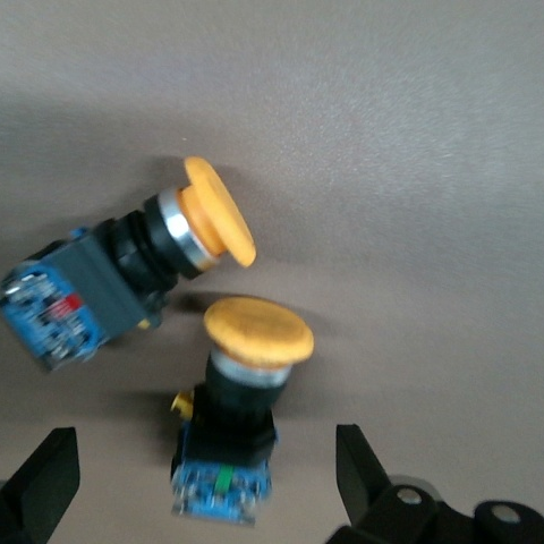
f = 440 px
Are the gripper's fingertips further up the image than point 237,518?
Yes.

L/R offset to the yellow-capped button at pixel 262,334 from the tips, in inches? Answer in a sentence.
The sideways correction needed to align the end effector with the yellow-capped button at pixel 262,334 is 0.8 in right.

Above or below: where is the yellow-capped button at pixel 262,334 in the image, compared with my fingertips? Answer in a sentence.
The yellow-capped button at pixel 262,334 appears above the fingertips in the image.

